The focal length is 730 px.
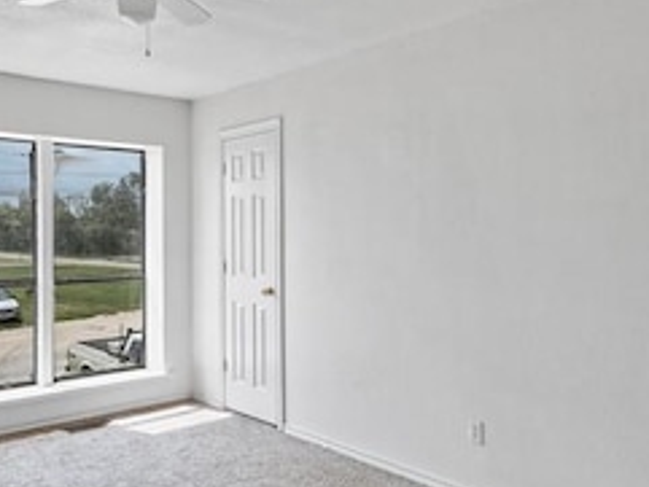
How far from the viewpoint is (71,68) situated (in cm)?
457

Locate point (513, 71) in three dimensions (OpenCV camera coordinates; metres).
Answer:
(0.89, -0.82, 3.54)

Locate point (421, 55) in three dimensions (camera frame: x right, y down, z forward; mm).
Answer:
(507, -1012, 3954)

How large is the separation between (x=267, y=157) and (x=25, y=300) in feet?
6.39

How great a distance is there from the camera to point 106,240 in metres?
5.44

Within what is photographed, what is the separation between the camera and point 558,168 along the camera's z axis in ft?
11.0

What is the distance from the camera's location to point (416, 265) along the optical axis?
401 cm

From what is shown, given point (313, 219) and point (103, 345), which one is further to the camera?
point (103, 345)

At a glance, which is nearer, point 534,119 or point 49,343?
point 534,119

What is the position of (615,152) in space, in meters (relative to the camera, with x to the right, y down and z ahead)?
(1.21, -0.39, 3.16)

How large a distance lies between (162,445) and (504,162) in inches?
104

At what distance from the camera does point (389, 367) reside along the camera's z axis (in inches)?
164

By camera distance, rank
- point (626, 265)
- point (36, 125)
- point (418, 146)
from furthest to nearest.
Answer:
point (36, 125) → point (418, 146) → point (626, 265)

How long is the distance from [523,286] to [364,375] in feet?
3.99

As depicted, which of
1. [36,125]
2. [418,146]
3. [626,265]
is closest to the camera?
[626,265]

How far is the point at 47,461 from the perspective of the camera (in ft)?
13.6

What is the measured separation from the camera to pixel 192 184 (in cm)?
565

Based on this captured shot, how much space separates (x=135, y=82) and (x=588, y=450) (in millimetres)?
3595

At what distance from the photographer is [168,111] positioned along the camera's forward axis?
18.1ft

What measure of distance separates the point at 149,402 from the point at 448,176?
2991 mm

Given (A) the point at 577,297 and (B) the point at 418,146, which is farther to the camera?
(B) the point at 418,146

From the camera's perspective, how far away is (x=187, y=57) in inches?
171

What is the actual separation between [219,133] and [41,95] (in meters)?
1.26
